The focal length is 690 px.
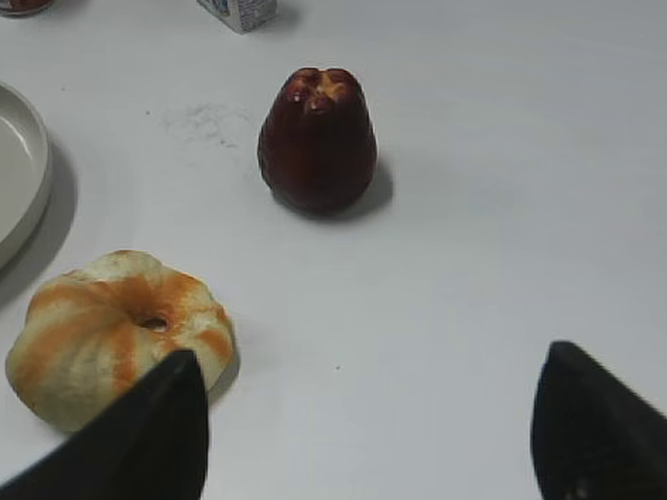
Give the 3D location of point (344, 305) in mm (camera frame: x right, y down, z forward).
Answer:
(6, 32, 391)

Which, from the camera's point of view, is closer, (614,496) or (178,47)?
(614,496)

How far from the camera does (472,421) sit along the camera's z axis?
0.344m

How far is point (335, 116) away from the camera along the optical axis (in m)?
0.385

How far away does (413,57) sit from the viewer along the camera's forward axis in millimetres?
517

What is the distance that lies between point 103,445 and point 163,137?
414 millimetres

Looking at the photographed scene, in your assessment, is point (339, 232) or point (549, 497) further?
point (339, 232)

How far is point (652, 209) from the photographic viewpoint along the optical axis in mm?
419

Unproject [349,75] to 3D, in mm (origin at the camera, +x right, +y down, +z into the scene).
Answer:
(9, -100, 398)

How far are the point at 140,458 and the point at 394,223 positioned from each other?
1.127 feet

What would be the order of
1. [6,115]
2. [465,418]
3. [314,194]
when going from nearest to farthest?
[465,418] → [314,194] → [6,115]

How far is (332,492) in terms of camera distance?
1.077 feet

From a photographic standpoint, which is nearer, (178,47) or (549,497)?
(549,497)

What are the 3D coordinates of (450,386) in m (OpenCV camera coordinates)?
(0.061, 0.071, 0.357)

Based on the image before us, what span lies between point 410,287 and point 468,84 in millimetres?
182

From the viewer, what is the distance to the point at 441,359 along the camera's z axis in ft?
1.201

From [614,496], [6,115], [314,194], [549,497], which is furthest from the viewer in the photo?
[6,115]

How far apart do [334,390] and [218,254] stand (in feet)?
0.375

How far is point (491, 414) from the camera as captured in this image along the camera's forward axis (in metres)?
0.345

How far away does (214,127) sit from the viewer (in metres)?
0.483

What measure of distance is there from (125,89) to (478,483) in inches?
14.37

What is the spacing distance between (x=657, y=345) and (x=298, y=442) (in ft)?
0.647

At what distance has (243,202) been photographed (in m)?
0.442
